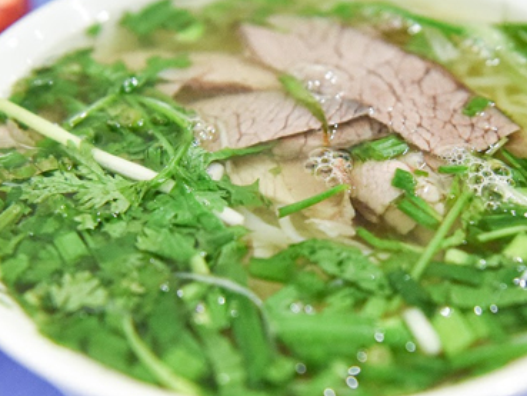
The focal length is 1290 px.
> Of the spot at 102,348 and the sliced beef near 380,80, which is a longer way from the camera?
sliced beef near 380,80
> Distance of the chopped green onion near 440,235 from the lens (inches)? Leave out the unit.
12.5
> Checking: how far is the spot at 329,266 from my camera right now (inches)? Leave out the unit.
12.1
